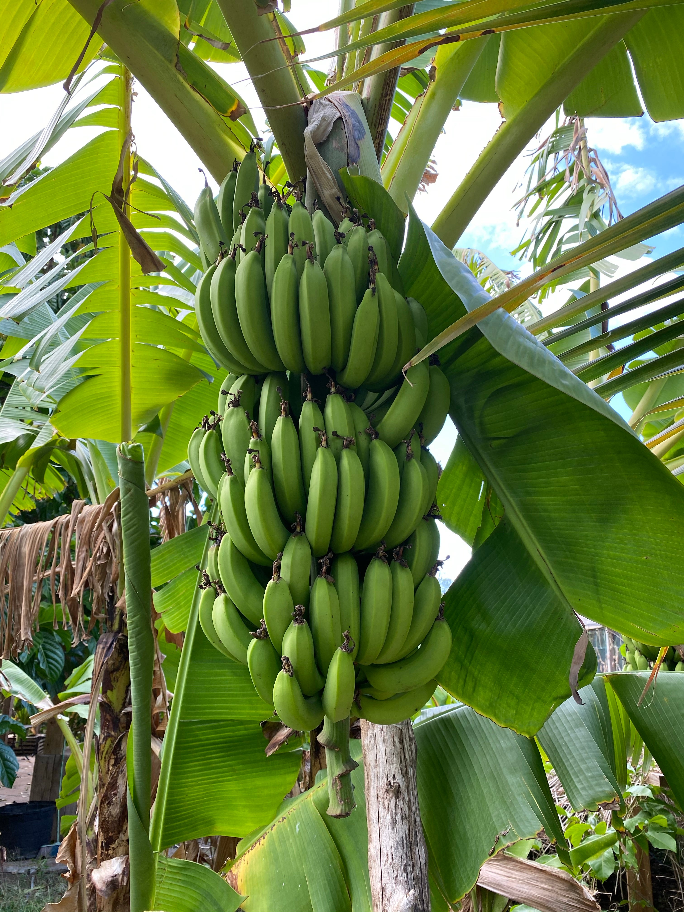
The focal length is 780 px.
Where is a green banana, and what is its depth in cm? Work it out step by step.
Pixel: (287, 313)
Edges: (290, 243), (291, 370)
Size in the image = sqrt((291 - 290)^2 + (370 - 243)^2) = 127 px
Real size: about 17.0 cm
Distance from the camera = focal length * real size / size in the image = 780 * 17.0 / 127 = 104.4 cm
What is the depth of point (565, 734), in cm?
142.2
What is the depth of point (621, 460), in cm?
97.0
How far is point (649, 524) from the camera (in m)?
0.97
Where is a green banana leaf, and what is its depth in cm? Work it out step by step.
Pixel: (217, 751)
Edges: (203, 557), (220, 834)
Size in the image = sqrt((220 - 203)^2 + (834 - 557)^2) = 278 px
Real size: about 44.3 cm
Distance from the camera = focal length * real size / size in the image = 780 * 44.3 / 278 = 124.3 cm
